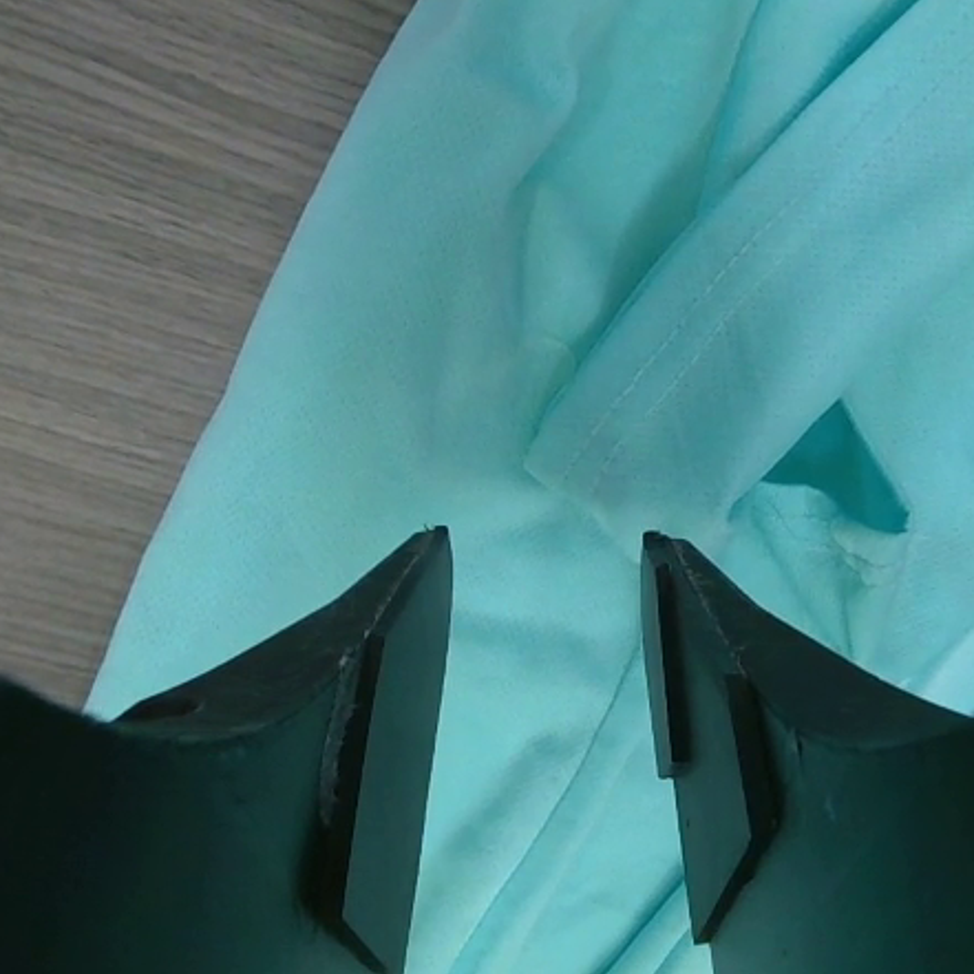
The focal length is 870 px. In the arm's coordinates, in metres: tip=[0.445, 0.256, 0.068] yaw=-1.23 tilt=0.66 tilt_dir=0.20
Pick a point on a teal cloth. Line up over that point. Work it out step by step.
Teal cloth: pixel (829, 252)
Going straight down, the gripper lands at: (531, 497)
Error right in the image ≈ 0.056 m
Error up in the image ≈ 0.051 m
Image right, in the arm's axes = (cos(yaw), sin(yaw)) = (cos(-1.23), sin(-1.23)) = (0.334, -0.942)
Image up, in the arm's axes = (-sin(yaw), cos(yaw)) = (0.942, 0.334)
Move = error right × image right + error up × image up = 0.056 × (0.334, -0.942) + 0.051 × (0.942, 0.334) = (0.067, -0.036) m
New position = tip + move = (0.445, 0.256) + (0.067, -0.036) = (0.512, 0.220) m
Length of the move = √(0.067² + (-0.036)²) = 0.076 m
Already lined up (within 0.02 m)? 0.076 ≥ 0.02, so no
